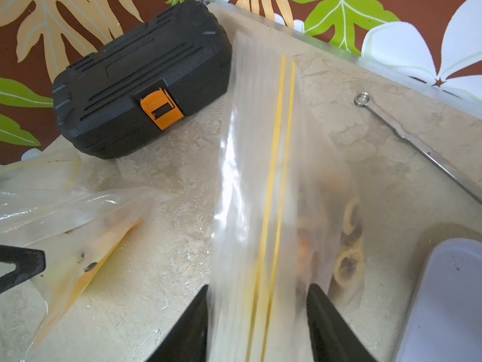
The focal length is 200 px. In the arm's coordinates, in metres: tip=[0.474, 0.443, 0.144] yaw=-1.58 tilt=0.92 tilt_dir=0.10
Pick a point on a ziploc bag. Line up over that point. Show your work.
Ziploc bag: at (74, 236)
Where the gripper would land: (277, 290)
Offset right in the image ≈ -0.182 m
Offset up in the image ≈ 0.040 m
Image right, in the arm's axes = (cos(yaw), sin(yaw)) = (cos(-1.58), sin(-1.58)) = (-0.009, -1.000)
Image up, in the arm's axes = (-sin(yaw), cos(yaw)) = (1.000, -0.009)
Move = offset right × image right + offset up × image up = -0.182 × (-0.009, -1.000) + 0.040 × (1.000, -0.009) = (0.042, 0.182) m
Target = tip + move = (0.474, 0.443) + (0.042, 0.182) = (0.516, 0.625) m
Length of the move = √(0.042² + 0.182²) = 0.187 m
Lined up to begin with (within 0.02 m)? 0.187 ≥ 0.02, so no
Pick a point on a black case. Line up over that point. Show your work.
Black case: at (174, 53)
Where the gripper would land: (277, 290)
Offset right in the image ≈ -0.119 m
Offset up in the image ≈ 0.254 m
Image right, in the arm's axes = (cos(yaw), sin(yaw)) = (cos(-1.58), sin(-1.58)) = (-0.009, -1.000)
Image up, in the arm's axes = (-sin(yaw), cos(yaw)) = (1.000, -0.009)
Move = offset right × image right + offset up × image up = -0.119 × (-0.009, -1.000) + 0.254 × (1.000, -0.009) = (0.255, 0.117) m
Target = tip + move = (0.474, 0.443) + (0.255, 0.117) = (0.729, 0.560) m
Length of the move = √(0.255² + 0.117²) = 0.281 m
Lined up to begin with (within 0.02 m)? 0.281 ≥ 0.02, so no
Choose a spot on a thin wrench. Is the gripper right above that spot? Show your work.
Thin wrench: at (363, 101)
Where the gripper would land: (277, 290)
Offset right in the image ≈ 0.122 m
Offset up in the image ≈ 0.210 m
Image right, in the arm's axes = (cos(yaw), sin(yaw)) = (cos(-1.58), sin(-1.58)) = (-0.009, -1.000)
Image up, in the arm's axes = (-sin(yaw), cos(yaw)) = (1.000, -0.009)
Move = offset right × image right + offset up × image up = 0.122 × (-0.009, -1.000) + 0.210 × (1.000, -0.009) = (0.209, -0.124) m
Target = tip + move = (0.474, 0.443) + (0.209, -0.124) = (0.683, 0.319) m
Length of the move = √(0.209² + (-0.124)²) = 0.243 m
Lined up (within 0.02 m)? 0.243 ≥ 0.02, so no
